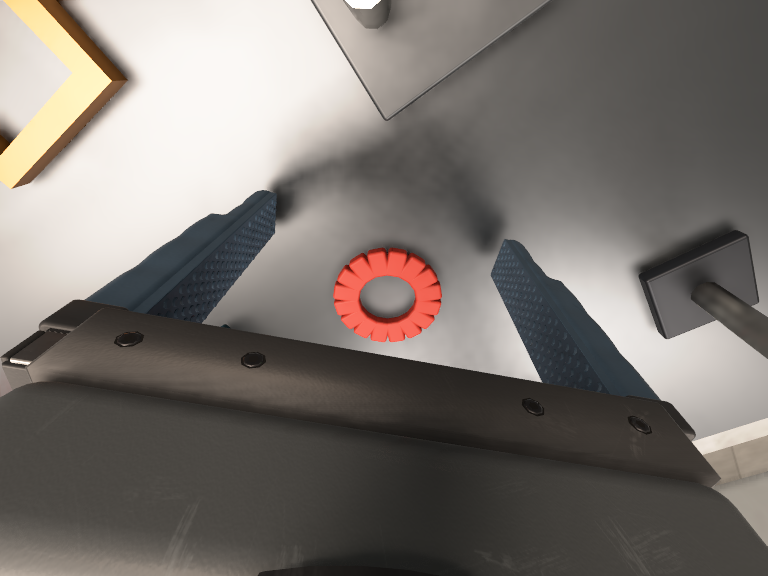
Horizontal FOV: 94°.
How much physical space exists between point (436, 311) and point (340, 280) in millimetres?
66

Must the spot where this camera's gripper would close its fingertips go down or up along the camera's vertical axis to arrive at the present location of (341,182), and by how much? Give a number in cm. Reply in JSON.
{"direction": "up", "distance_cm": 2.9}

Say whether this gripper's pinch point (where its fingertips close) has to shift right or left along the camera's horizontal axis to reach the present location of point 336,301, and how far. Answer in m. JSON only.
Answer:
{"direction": "left", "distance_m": 0.034}

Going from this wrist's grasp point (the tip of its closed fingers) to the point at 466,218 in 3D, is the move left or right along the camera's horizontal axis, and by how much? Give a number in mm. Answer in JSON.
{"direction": "right", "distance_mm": 45}

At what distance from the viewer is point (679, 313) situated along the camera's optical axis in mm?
231

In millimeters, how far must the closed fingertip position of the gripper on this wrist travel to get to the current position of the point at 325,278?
54

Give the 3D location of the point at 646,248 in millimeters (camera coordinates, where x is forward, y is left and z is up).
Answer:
(218, -159, 24)

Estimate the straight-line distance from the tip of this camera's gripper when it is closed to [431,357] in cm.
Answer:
10.6

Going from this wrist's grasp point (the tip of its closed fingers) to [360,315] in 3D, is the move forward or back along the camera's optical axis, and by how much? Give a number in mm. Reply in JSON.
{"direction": "forward", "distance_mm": 32}

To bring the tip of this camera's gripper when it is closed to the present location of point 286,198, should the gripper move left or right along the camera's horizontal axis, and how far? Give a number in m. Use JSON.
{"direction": "left", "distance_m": 0.058}

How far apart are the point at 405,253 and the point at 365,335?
67 millimetres

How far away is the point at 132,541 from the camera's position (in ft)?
0.14

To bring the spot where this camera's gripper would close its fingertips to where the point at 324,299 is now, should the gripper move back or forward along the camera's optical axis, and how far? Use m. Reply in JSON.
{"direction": "forward", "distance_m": 0.035}

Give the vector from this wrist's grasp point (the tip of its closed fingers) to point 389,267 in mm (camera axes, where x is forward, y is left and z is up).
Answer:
(13, -1, -17)

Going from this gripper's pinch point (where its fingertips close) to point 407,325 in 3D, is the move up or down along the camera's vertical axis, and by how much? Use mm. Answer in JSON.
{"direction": "down", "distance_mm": 55}

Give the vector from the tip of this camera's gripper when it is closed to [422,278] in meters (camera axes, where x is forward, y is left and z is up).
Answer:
(0.016, -0.021, -0.024)

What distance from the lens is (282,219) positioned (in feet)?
0.70

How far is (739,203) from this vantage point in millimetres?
203

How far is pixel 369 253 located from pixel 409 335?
6.6 cm

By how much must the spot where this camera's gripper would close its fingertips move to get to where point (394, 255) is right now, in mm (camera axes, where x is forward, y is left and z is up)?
(8, -4, -11)
